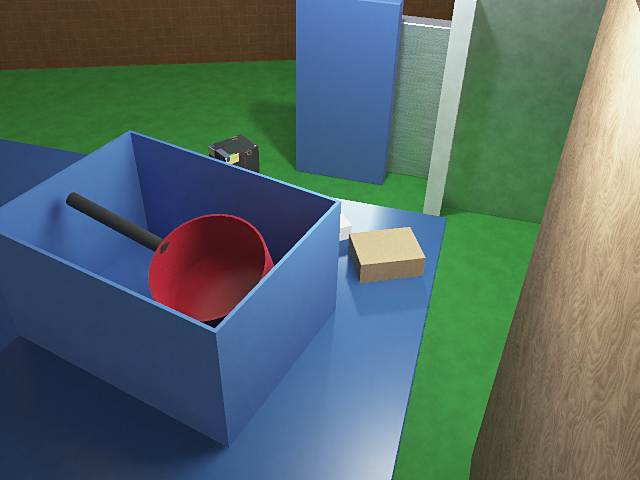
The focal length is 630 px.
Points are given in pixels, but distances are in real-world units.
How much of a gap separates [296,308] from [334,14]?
172.5 cm

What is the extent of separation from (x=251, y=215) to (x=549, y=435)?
21.16 inches

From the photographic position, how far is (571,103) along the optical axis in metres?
2.22

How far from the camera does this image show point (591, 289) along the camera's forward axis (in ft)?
2.33

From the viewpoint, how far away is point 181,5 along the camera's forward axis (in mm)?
3499

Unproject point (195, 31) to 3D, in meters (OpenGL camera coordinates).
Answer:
(-0.706, 1.182, -3.598)

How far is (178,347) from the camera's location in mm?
765

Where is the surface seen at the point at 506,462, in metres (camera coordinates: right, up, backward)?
(0.318, -0.380, -1.082)

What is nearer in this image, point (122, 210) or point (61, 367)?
point (61, 367)

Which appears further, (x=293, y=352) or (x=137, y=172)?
(x=137, y=172)

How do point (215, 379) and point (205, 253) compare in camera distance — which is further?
point (205, 253)

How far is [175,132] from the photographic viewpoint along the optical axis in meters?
3.06

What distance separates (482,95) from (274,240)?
152.2 centimetres

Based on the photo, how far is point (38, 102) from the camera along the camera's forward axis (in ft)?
10.76

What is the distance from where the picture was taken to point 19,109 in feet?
10.54

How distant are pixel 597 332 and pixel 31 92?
133.26 inches

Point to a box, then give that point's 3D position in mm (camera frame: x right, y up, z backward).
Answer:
[385,254], at (113, -25, -1099)

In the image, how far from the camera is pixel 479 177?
8.180 ft
